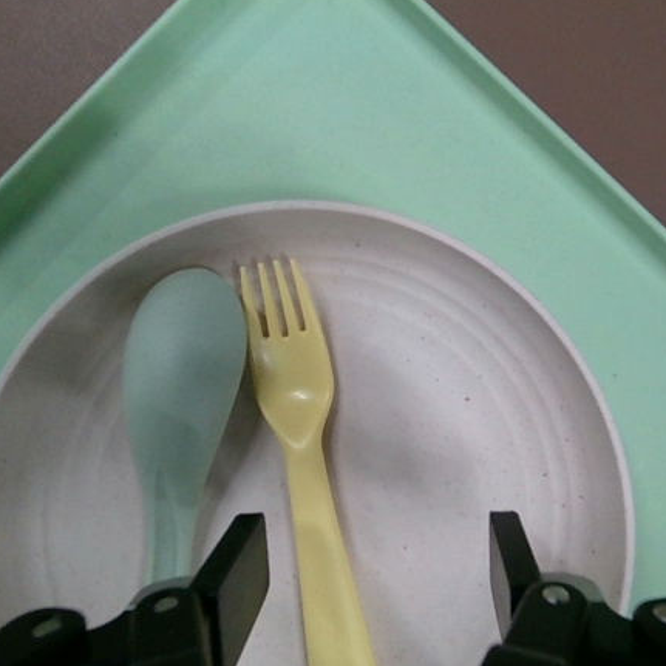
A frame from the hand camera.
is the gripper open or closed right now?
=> it's open
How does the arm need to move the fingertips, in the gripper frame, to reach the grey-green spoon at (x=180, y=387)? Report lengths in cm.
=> left by 5.8, up by 4.1 and forward by 1.5
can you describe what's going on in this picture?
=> a yellow fork and a grey-green spoon are lying side by side on a speckled off-white plate. the plate sits on a mint green tray on a brownish surface. two black gripper fingers reach in from the bottom of the view.
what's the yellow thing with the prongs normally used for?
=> it's a fork, used for picking up and eating food.
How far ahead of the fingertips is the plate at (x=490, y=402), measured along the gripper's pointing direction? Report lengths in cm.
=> 4.0
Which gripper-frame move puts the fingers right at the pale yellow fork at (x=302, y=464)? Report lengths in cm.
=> left by 2.6, up by 1.3 and forward by 2.8
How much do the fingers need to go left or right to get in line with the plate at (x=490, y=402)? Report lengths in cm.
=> right by 3.6
